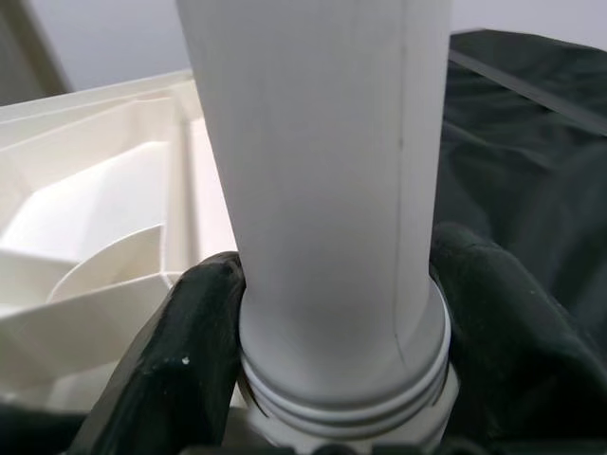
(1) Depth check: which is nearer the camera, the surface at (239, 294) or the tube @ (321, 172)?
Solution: tube @ (321, 172)
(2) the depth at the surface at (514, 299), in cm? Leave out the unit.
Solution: 6.0
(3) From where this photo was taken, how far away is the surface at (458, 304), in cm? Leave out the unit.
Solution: 6.7
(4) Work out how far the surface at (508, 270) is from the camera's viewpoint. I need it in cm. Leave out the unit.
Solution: 6.5
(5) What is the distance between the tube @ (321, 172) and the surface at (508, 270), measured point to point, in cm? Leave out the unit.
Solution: 3.8
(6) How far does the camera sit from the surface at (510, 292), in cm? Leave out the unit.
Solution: 6.1
